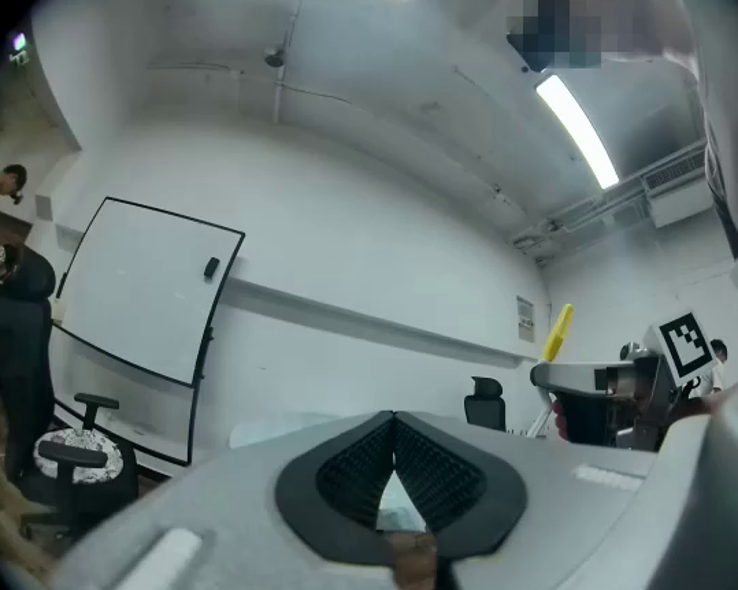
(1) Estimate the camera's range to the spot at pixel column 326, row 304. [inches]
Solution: 61.9 inches
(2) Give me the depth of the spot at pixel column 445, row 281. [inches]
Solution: 80.4 inches
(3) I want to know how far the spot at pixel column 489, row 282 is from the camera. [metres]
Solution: 2.336 metres
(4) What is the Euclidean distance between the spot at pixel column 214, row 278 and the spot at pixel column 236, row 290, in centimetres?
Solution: 35.5 centimetres
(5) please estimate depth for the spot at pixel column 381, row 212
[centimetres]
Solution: 199.1 centimetres
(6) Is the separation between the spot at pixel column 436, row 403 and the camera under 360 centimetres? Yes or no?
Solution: Yes
